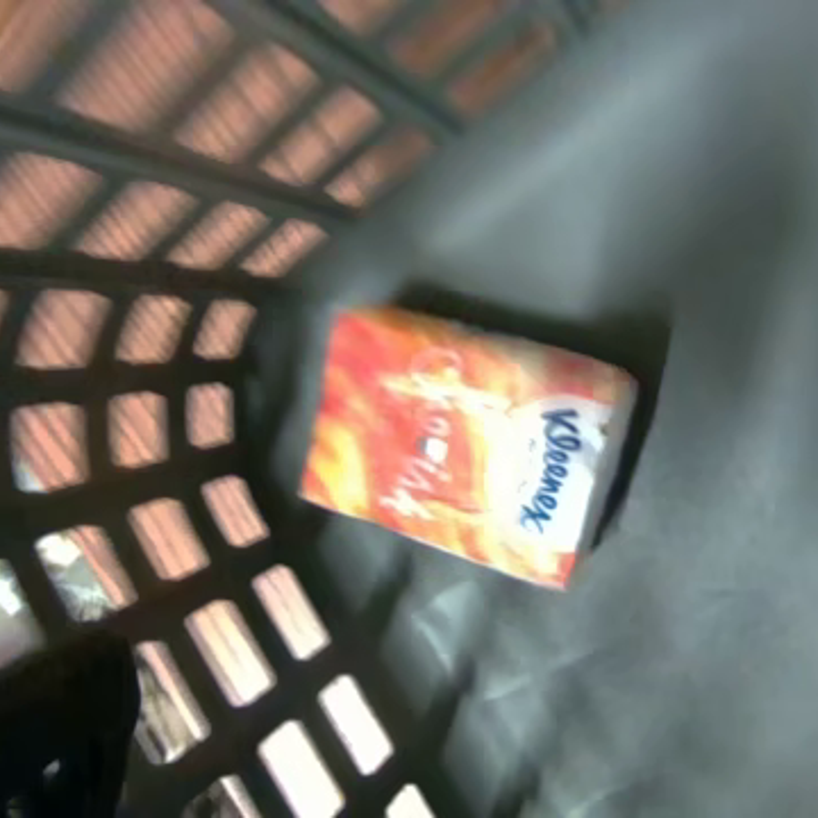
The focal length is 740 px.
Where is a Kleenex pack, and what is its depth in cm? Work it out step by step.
Pixel: (466, 446)
Endpoints: (319, 402), (612, 483)
Span in pixels = sqrt((612 - 319)^2 + (483 - 402)^2) = 304 px
Physical span: about 7.3 cm
Depth = focal length * physical span / span in pixels = 740 * 7.3 / 304 = 17.8 cm
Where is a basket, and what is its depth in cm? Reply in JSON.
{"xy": [32, 389], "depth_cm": 15.5}
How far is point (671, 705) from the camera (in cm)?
19.6
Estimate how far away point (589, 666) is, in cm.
20.2
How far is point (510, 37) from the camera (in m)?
0.150
